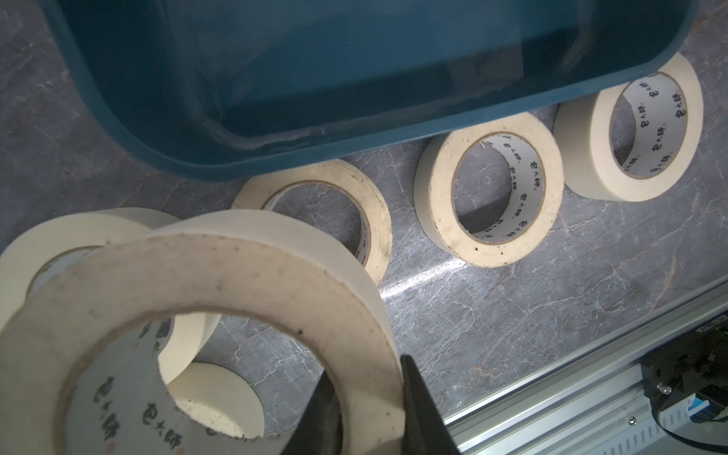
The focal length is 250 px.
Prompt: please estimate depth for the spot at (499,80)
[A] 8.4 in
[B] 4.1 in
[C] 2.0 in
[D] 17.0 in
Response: A

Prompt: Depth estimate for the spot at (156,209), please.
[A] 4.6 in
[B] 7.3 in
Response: B

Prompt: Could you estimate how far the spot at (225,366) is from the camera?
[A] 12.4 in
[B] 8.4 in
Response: B

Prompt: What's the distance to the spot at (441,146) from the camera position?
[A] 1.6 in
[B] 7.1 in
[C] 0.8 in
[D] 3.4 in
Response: B

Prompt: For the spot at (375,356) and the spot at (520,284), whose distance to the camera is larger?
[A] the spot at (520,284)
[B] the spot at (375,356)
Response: A

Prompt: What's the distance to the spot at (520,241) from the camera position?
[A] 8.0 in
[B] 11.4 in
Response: A

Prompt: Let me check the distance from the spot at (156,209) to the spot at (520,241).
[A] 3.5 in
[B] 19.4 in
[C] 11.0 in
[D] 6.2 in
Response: C

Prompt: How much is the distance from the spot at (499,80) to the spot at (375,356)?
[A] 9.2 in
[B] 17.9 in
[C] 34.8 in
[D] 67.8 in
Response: A

